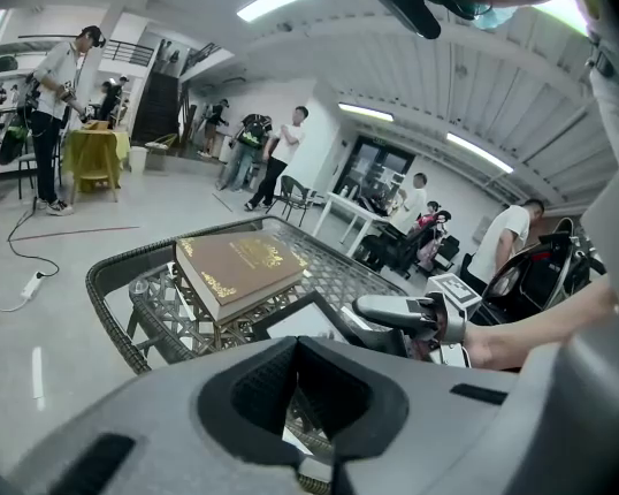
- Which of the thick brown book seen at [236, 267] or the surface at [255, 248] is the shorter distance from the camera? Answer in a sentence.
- The nearer to the camera, of the thick brown book seen at [236, 267] and the surface at [255, 248], is the thick brown book seen at [236, 267].
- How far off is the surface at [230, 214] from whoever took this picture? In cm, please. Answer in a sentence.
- The distance from the camera to the surface at [230, 214] is 211.1 cm.
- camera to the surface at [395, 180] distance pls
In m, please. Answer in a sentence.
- The distance from the camera to the surface at [395, 180] is 4.358 m.
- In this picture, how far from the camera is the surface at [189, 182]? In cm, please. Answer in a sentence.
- The range from the camera to the surface at [189, 182] is 248.0 cm.
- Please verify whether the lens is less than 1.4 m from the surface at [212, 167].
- No
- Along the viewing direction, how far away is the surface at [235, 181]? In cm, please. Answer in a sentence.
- Seen from the camera, the surface at [235, 181] lies at a depth of 297.5 cm.
